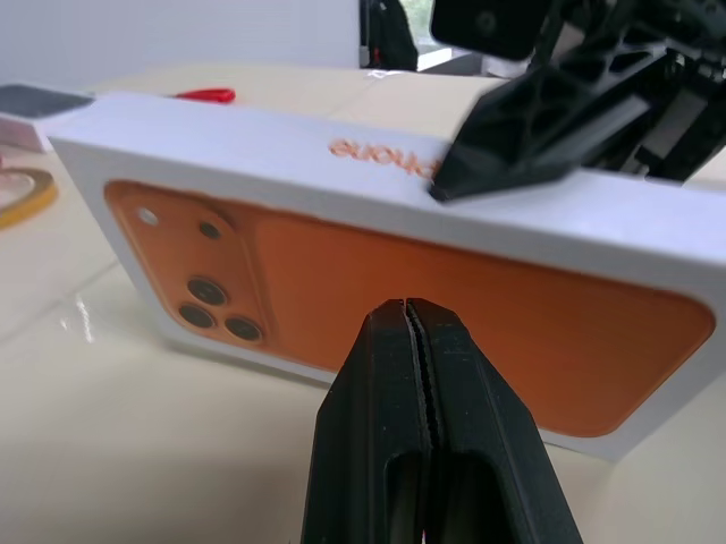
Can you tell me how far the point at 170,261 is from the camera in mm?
146

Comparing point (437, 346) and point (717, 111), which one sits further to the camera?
point (717, 111)

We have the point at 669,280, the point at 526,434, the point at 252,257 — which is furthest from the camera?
the point at 252,257

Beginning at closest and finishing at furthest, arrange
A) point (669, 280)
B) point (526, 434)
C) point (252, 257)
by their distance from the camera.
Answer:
point (526, 434) < point (669, 280) < point (252, 257)

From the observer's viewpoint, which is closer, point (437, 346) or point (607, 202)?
point (437, 346)

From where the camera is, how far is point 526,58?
0.165m

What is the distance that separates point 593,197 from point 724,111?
0.054 metres

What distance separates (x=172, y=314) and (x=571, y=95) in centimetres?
15.1

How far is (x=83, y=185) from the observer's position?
13.1 cm

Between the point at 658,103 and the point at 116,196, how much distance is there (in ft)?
0.511

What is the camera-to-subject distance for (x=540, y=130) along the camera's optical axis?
0.324 feet

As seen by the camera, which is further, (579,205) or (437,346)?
(579,205)

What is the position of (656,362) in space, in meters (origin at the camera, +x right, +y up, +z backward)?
(0.072, -0.022, -0.108)

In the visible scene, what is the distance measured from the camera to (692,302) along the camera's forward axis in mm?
93

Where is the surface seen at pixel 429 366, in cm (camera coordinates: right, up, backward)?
(1.0, -1.4, -6.8)

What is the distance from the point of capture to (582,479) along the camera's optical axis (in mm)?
147

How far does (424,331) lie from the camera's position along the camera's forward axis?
0.077 m

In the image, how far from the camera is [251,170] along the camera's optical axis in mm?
109

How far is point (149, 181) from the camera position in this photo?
121 mm

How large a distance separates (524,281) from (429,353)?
4.4 centimetres

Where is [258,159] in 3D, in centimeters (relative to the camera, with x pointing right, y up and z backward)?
(-2.6, 2.9, -11.1)
